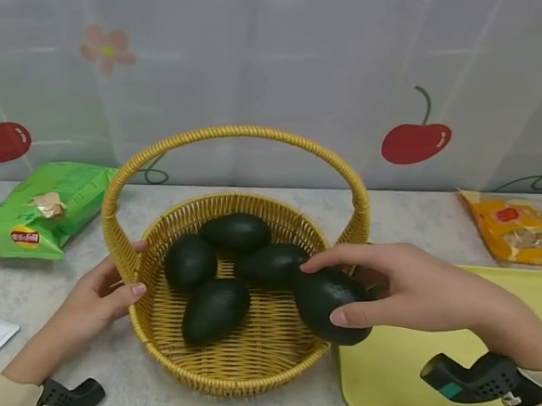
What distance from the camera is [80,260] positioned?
1.862 feet

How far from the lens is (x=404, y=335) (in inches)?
19.71

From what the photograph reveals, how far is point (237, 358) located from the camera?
48.4 centimetres

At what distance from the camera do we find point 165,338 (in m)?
0.489

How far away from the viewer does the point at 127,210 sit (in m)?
0.644

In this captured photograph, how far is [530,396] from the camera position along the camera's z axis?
13.40 inches

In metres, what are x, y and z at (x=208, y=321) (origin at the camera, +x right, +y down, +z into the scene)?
(-0.067, 0.140, 0.463)

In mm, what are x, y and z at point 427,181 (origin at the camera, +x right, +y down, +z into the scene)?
(237, -36, 722)

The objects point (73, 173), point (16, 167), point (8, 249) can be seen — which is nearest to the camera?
point (8, 249)

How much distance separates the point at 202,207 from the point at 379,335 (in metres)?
0.267

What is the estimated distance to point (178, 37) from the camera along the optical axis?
52.1 cm

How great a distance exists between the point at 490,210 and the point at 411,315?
0.371m

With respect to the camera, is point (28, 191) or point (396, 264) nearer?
point (396, 264)

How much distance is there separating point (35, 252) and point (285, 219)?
0.313 m

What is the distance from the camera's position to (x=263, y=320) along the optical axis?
521 millimetres

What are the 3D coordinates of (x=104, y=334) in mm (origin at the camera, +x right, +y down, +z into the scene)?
(-193, 169, 489)

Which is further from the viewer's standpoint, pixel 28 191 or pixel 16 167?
pixel 16 167

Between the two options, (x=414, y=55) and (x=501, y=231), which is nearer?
(x=414, y=55)

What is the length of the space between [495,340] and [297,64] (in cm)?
39.0

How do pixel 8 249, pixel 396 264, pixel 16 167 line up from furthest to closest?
pixel 16 167
pixel 8 249
pixel 396 264

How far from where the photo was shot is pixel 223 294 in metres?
0.471

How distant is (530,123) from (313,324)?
0.473 meters

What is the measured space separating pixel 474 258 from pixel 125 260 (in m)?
0.450
